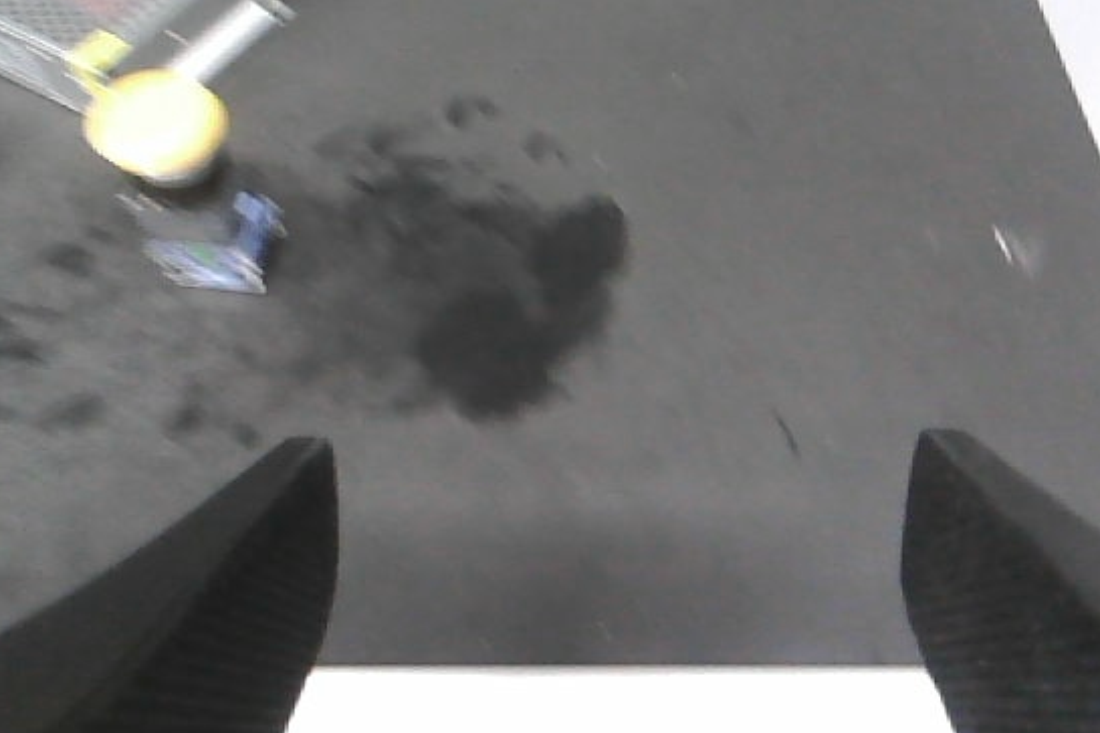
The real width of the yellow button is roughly 41 millimeters.
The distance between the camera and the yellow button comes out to 322 millimeters.
